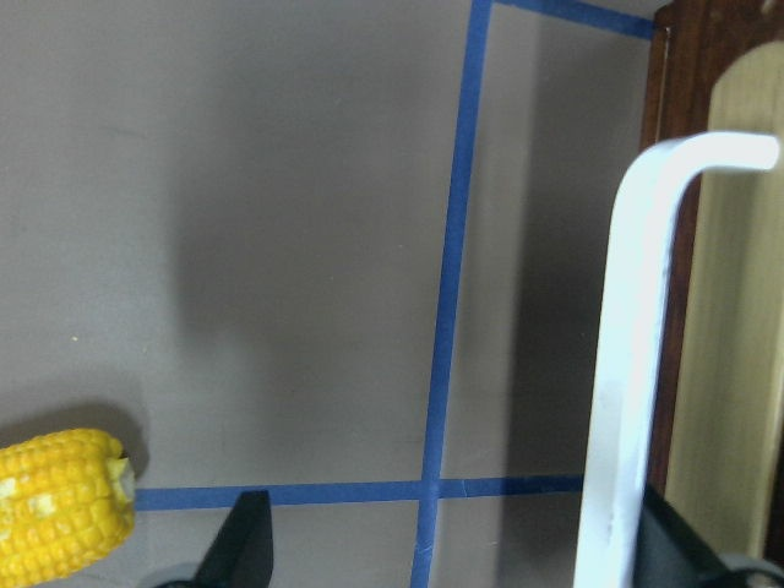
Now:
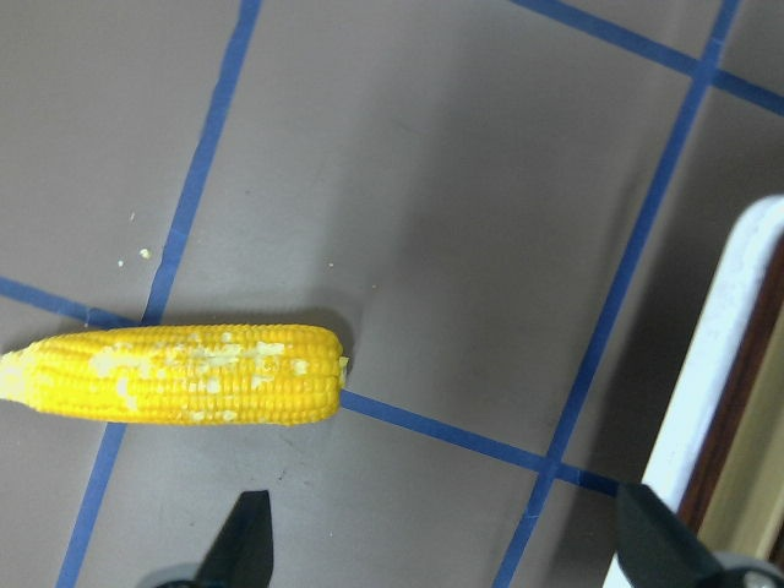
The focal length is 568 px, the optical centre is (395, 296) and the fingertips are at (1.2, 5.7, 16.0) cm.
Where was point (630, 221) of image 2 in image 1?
[442, 184]
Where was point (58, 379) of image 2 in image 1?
out of view
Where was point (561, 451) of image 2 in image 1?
[437, 466]
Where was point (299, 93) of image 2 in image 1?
out of view
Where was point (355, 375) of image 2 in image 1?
[157, 467]
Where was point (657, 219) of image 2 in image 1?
[473, 176]
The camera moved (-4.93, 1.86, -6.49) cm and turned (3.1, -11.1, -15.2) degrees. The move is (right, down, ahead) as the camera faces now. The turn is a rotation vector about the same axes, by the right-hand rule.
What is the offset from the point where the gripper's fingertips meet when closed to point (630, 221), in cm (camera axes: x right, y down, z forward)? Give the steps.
In image 1: (442, 184)
Lens distortion: small
With the camera's turn undone = (442, 184) rotated by (-3.1, 11.1, 15.2) degrees = (579, 243)
Shift in x = 579 − 630 = -51 px
Pixels from centre = 579 − 395 = 184 px
Depth = (focal length × move right − pixels from centre × move ahead) / shift = (568 × (-4.93) − 184 × (-6.49)) / (-51) = (-2800.24 − (-1194.16)) / (-51) = -1606.08 / (-51) = 31.5 cm
Right of the camera = (x − centre x) × depth / focal length = (630 − 395) × 31.5 / 568 = 13.0 cm
Down from the camera = (y − centre y) × depth / focal length = (221 − 296) × 31.5 / 568 = -4.2 cm
From the fingertips = (right, down, depth) − fingertips = (13.0, -4.2, 31.5) − (1.2, 5.7, 16.0) = (11.8, -9.9, 15.5) cm
Is that point where the fingertips would close? no
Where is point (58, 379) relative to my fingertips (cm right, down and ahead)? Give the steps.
In image 1: out of view, so can't triangulate
Depth ≈ 26.9 cm
Right of the camera = (x − centre x) × depth / focal length = (58 − 395) × 26.9 / 568 = -16.0 cm
Down from the camera = (y − centre y) × depth / focal length = (379 − 296) × 26.9 / 568 = 3.9 cm
From the fingertips = (right, down, depth) − fingertips = (-16.0, 3.9, 26.9) − (1.2, 5.7, 16.0) = (-17.2, -1.8, 10.9) cm
Is that point where the fingertips would close? no
